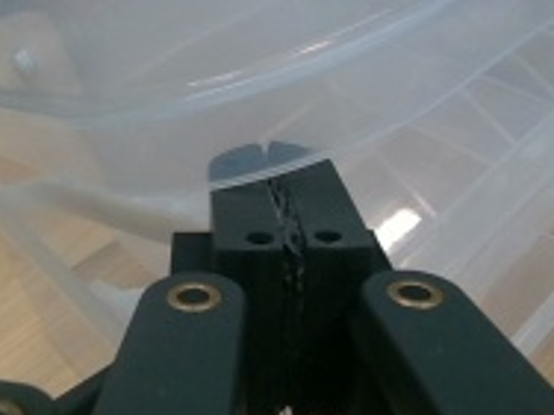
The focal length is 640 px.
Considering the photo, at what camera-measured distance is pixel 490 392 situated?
63 mm

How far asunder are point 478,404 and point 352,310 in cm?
2.7

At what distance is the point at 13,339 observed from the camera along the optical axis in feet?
0.873

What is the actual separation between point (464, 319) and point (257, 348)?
0.092ft

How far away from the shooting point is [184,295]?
0.079 meters

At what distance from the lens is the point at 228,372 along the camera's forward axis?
0.065m

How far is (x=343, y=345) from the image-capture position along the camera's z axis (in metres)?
0.089

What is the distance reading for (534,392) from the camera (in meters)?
0.063

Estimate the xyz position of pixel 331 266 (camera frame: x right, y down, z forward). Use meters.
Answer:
(0.007, 0.008, 0.088)

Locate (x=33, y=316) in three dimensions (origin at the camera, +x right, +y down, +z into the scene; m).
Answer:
(-0.108, 0.048, 0.275)

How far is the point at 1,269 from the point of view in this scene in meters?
0.295

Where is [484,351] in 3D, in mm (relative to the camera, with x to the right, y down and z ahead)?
(22, 15, 70)

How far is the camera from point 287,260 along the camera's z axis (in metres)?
0.089

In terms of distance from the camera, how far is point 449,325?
0.248 feet
